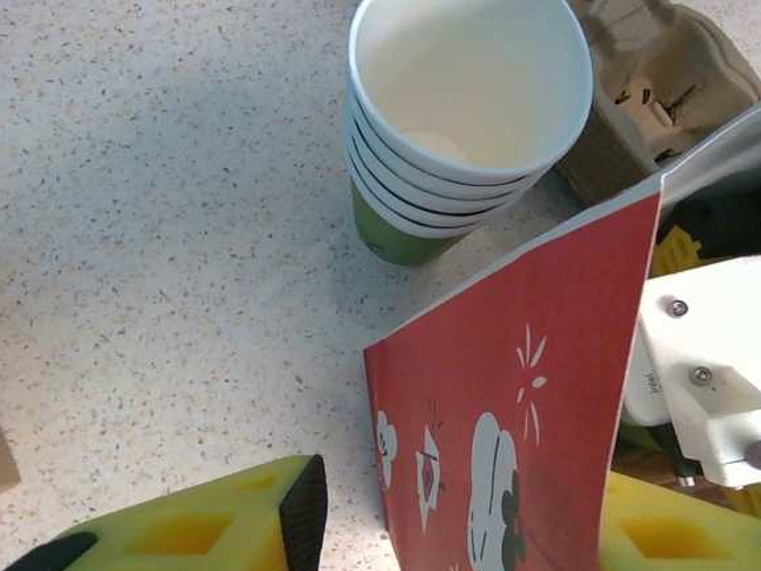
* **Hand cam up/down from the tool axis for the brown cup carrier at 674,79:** up
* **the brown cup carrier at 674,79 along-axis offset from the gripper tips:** 28.2 cm
